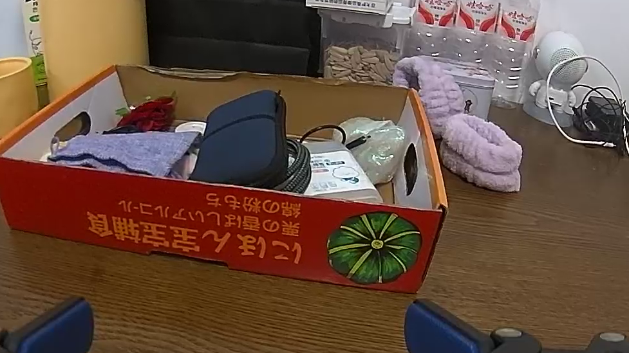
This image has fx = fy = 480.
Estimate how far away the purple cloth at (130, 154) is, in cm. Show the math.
True span: about 10.6 cm
Opposite edges: (49, 154), (186, 154)
Apparent span = 186 - 49 = 137 px
Distance = focal length * true span / apparent span = 480 * 10.6 / 137 = 37.1 cm
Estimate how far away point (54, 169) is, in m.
0.317
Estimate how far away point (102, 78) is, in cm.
49.1
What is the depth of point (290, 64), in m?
0.630
